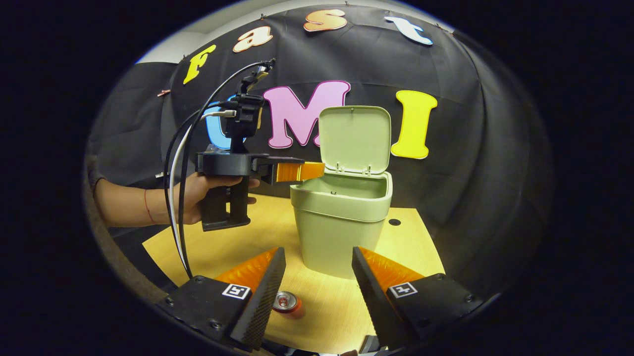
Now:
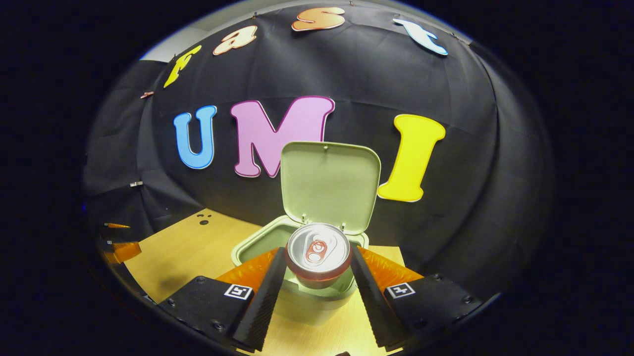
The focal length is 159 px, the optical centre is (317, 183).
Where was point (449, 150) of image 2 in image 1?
[443, 116]
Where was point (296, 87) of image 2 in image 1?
[318, 74]
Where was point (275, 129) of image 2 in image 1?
[304, 107]
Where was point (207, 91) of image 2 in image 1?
[234, 82]
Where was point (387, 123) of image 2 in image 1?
[391, 97]
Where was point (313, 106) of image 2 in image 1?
[333, 88]
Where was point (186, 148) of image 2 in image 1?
[218, 133]
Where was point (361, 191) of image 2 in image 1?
[381, 139]
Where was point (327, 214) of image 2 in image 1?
[356, 159]
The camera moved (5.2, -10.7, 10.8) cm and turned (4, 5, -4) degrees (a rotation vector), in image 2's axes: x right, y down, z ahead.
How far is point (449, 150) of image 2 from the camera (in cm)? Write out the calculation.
Match in image 1: (443, 116)
Lens distortion: too large to triangulate
Estimated depth ≈ 34.1 cm
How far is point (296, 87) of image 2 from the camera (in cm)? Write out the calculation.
Match in image 1: (318, 74)
Lens distortion: too large to triangulate
Estimated depth ≈ 37.2 cm
